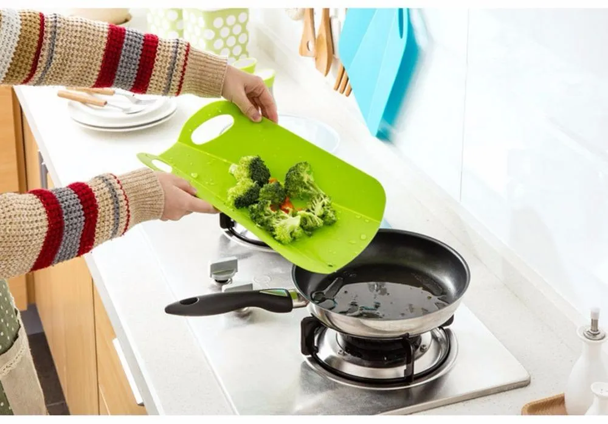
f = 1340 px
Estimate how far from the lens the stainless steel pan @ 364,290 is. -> 1.88 m.
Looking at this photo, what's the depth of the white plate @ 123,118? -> 2.42 m.
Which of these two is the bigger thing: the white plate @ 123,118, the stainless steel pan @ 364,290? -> The stainless steel pan.
